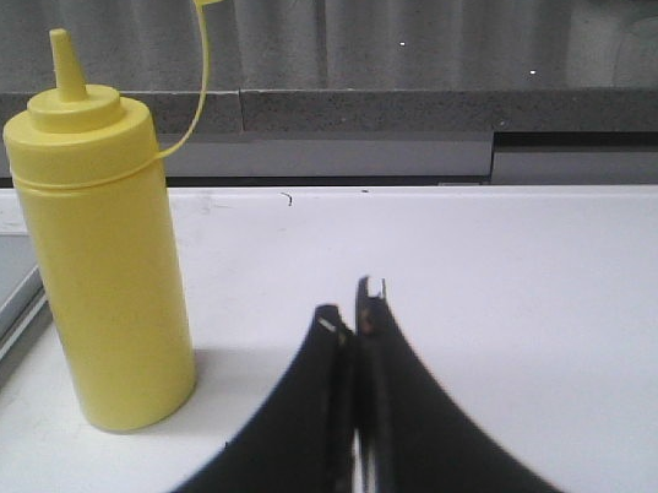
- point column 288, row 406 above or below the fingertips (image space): Below
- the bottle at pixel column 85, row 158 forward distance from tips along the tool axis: 0.140 m
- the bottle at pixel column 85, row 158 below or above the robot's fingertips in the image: Above
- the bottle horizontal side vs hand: Left
